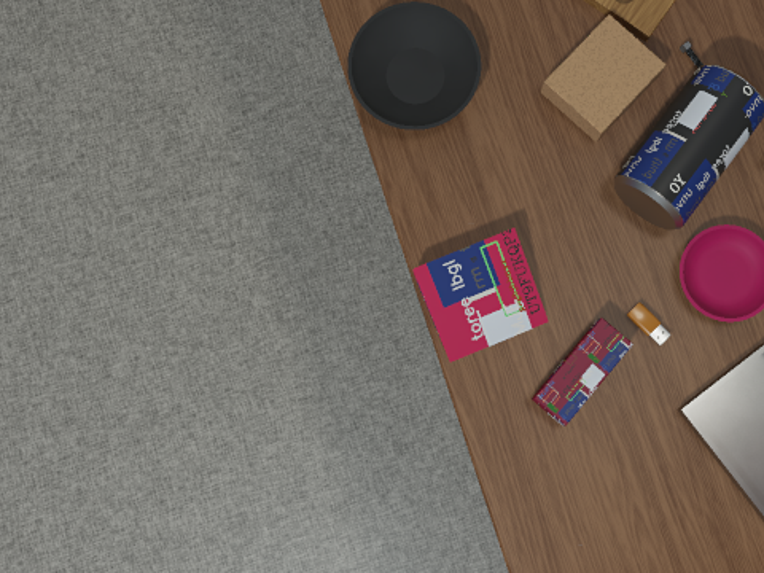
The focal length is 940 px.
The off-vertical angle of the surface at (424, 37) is 53°.
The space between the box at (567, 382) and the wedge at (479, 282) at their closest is 0.029 m.
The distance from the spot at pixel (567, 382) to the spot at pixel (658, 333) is 0.089 m.
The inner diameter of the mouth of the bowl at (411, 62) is 0.102 m.
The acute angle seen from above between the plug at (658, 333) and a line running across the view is 46°.
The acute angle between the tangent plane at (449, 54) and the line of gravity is 52°.
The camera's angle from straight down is 9°.
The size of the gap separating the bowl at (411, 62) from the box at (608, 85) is 0.051 m.
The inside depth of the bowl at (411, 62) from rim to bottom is 0.024 m.
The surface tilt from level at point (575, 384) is 0°.
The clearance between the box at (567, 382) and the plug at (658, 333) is 0.017 m.
